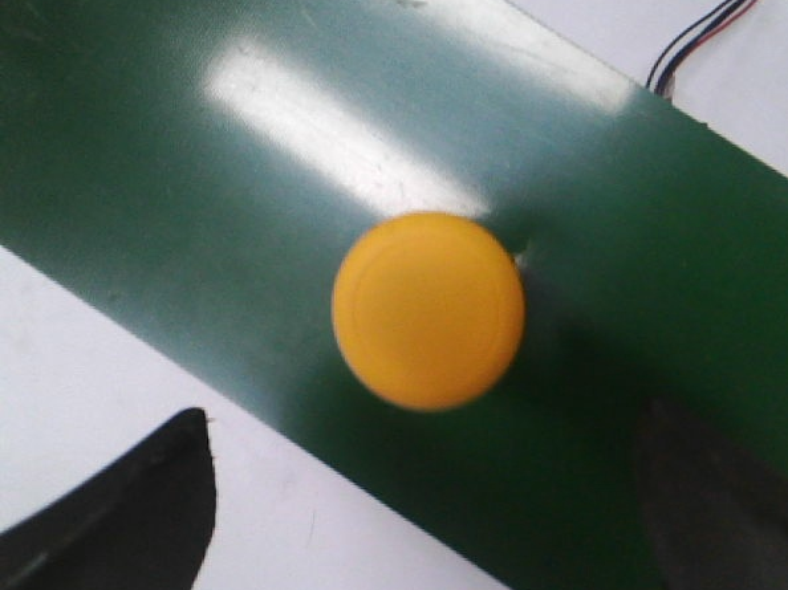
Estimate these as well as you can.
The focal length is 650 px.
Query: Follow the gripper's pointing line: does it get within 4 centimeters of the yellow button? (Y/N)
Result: Y
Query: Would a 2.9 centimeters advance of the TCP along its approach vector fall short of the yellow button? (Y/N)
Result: N
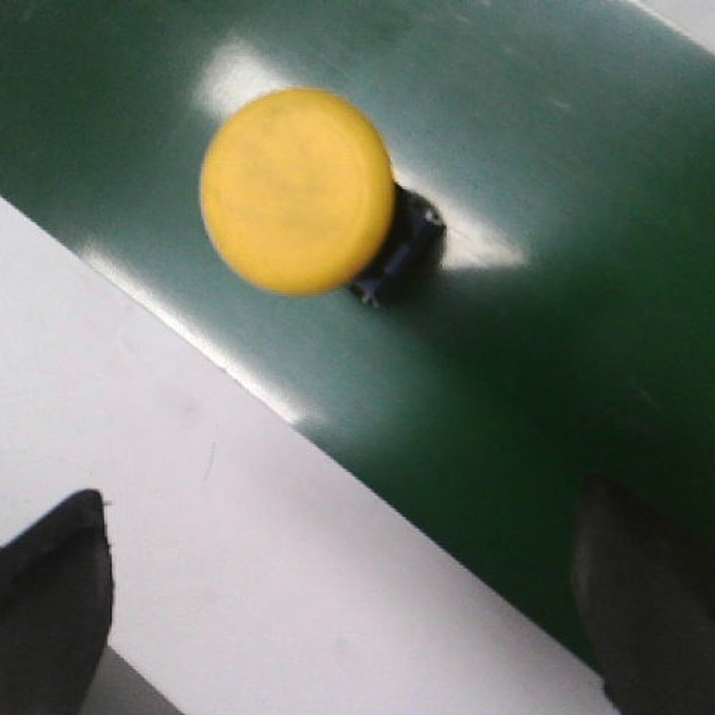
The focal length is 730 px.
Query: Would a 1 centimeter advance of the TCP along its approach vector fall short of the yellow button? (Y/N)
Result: Y
